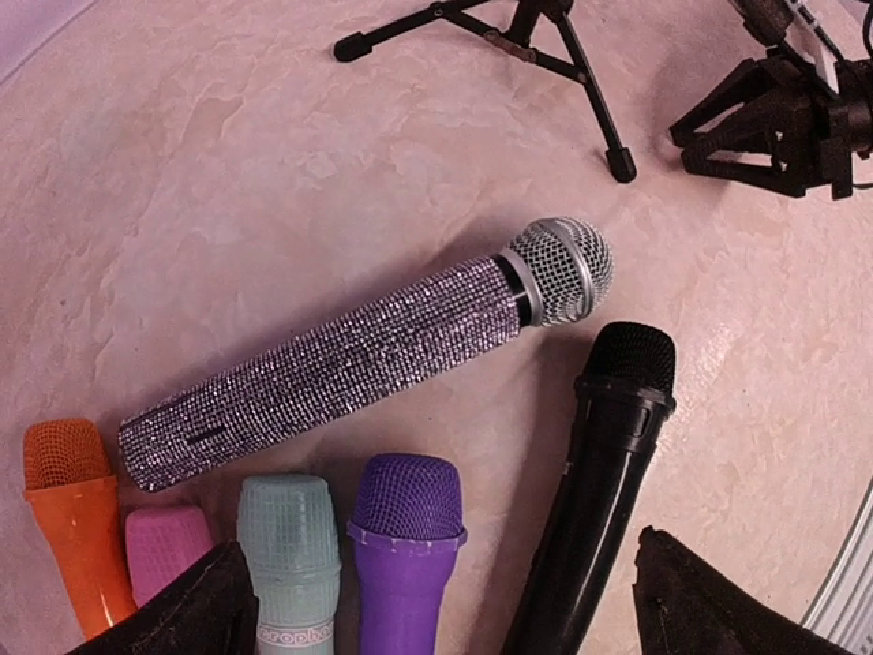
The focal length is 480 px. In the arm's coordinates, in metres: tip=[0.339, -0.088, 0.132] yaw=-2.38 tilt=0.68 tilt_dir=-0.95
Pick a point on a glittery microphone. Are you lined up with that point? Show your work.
Glittery microphone: pixel (550, 279)
Spot straight below the gripper: (419, 511)
Gap right in the image ≈ 0.057 m
Gap up in the image ≈ 0.093 m
Image right, in the arm's axes = (cos(yaw), sin(yaw)) = (cos(-2.38), sin(-2.38)) = (-0.724, -0.690)
Image up, in the arm's axes = (-sin(yaw), cos(yaw)) = (0.690, -0.724)
Move = gap right * image right + gap up * image up = 0.057 * (-0.724, -0.690) + 0.093 * (0.690, -0.724) = (0.023, -0.107) m
Target = tip + move = (0.339, -0.088) + (0.023, -0.107) = (0.362, -0.195) m
Distance to move = sqrt(0.023^2 + (-0.107)^2) = 0.109 m
Lined up (within 0.02 m)? 0.109 >= 0.02, so no
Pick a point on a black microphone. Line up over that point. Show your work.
Black microphone: pixel (625, 381)
Spot straight below the gripper: (419, 511)
Gap right in the image ≈ 0.089 m
Gap up in the image ≈ 0.048 m
Image right, in the arm's axes = (cos(yaw), sin(yaw)) = (cos(-2.38), sin(-2.38)) = (-0.724, -0.690)
Image up, in the arm's axes = (-sin(yaw), cos(yaw)) = (0.690, -0.724)
Move = gap right * image right + gap up * image up = 0.089 * (-0.724, -0.690) + 0.048 * (0.690, -0.724) = (-0.031, -0.096) m
Target = tip + move = (0.339, -0.088) + (-0.031, -0.096) = (0.308, -0.184) m
Distance to move = sqrt((-0.031)^2 + (-0.096)^2) = 0.101 m
Already lined up (within 0.02 m)? 0.101 >= 0.02, so no
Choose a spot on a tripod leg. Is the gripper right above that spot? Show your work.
Tripod leg: pixel (349, 48)
Spot straight below the gripper: (419, 511)
Gap right in the image ≈ -0.037 m
Gap up in the image ≈ 0.247 m
Image right, in the arm's axes = (cos(yaw), sin(yaw)) = (cos(-2.38), sin(-2.38)) = (-0.724, -0.690)
Image up, in the arm's axes = (-sin(yaw), cos(yaw)) = (0.690, -0.724)
Move = gap right * image right + gap up * image up = -0.037 * (-0.724, -0.690) + 0.247 * (0.690, -0.724) = (0.197, -0.153) m
Target = tip + move = (0.339, -0.088) + (0.197, -0.153) = (0.536, -0.241) m
Distance to move = sqrt(0.197^2 + (-0.153)^2) = 0.249 m
Lined up (within 0.02 m)? 0.249 >= 0.02, so no
